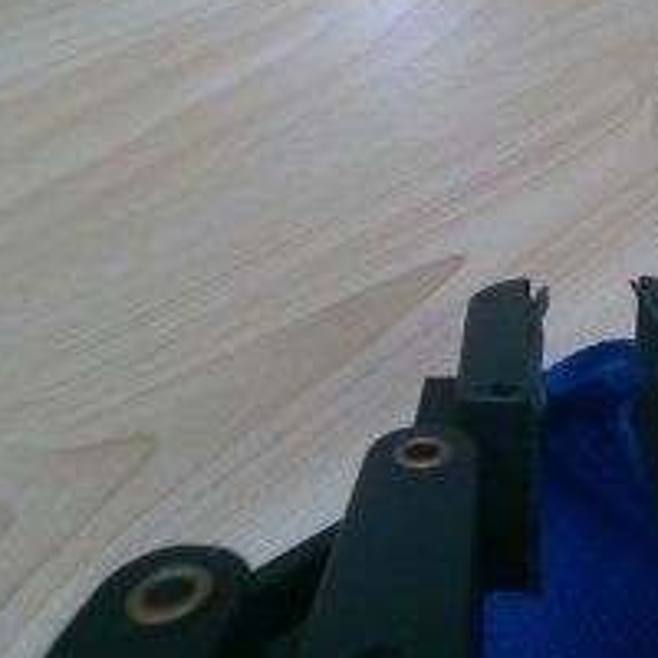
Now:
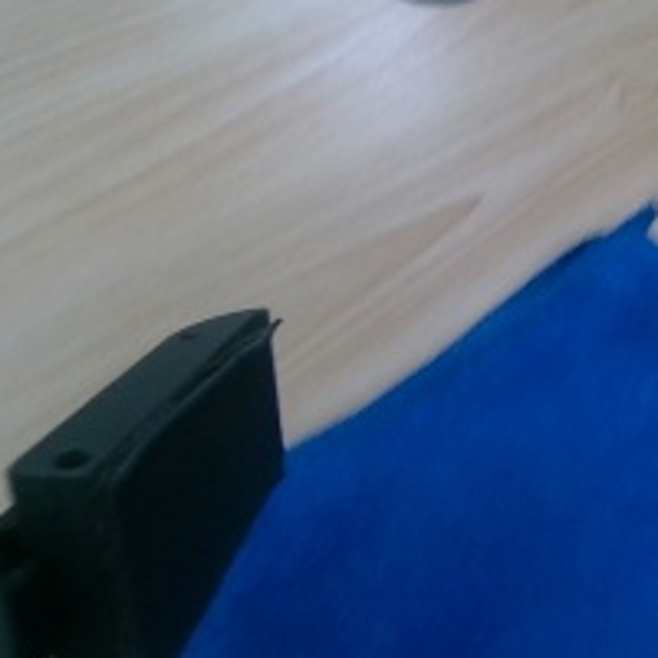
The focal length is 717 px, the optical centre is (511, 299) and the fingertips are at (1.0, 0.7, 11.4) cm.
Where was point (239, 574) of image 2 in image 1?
out of view
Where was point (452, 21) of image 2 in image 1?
[445, 6]
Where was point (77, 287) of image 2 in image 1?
out of view
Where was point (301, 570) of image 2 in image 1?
out of view
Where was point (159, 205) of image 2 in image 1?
[34, 251]
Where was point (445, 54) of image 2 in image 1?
[434, 50]
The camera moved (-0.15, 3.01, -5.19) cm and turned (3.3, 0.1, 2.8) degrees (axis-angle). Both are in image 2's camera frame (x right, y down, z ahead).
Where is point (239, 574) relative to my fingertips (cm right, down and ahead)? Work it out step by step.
Match in image 1: out of view, so can't triangulate
Depth by eye ~ 14.7 cm
Right of the camera = (x - centre x) * depth / focal length = (239 - 511) * 14.7 / 717 = -5.6 cm
Down from the camera = (y - centre y) * depth / focal length = (574 - 299) * 14.7 / 717 = 5.6 cm
Offset = (right, down, depth) - fingertips = (-5.6, 5.6, 14.7) - (1.0, 0.7, 11.4) = (-6.6, 4.9, 3.3) cm
Between the fingers? no
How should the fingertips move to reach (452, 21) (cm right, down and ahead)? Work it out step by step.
Match in image 1: (445, 6)
Lens distortion: small
Corrected for the turn = (445, 6) rotated by (-3.3, -0.1, -2.8) degrees = (432, 57)
Parallax in y = 57 - 21 = 36 px
Pixels from centre = 57 - 299 = -242 px
Depth = (focal length * move down - pixels from centre * move ahead) / parallax = (717 * 3.01 - (-242) * (-5.19)) / 36 = (2158.17 - 1255.98) / 36 = 902.19 / 36 = 25.1 cm
Right of the camera = (x - centre x) * depth / focal length = (452 - 511) * 25.1 / 717 = -2.1 cm
Down from the camera = (y - centre y) * depth / focal length = (21 - 299) * 25.1 / 717 = -9.7 cm
Offset = (right, down, depth) - fingertips = (-2.1, -9.7, 25.1) - (1.0, 0.7, 11.4) = (-3.1, -10.4, 13.7) cm
Between the fingers? no
